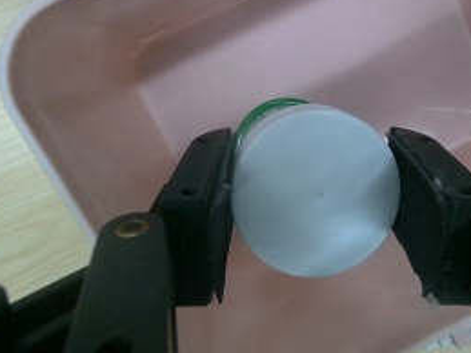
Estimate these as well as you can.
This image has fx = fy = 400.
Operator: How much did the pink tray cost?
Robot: Can't tell from the photo.
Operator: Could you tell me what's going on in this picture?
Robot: A black gripper is holding an object with a round, pale top and a bit of green showing at its edge. Below it is a pink tray with rounded corners, resting on a light wood-look surface.
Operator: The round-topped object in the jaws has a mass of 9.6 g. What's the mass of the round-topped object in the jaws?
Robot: Its mass is 9.6 g.
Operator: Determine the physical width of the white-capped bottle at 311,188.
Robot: 3.9 cm
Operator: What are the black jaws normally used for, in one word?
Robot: Gripping
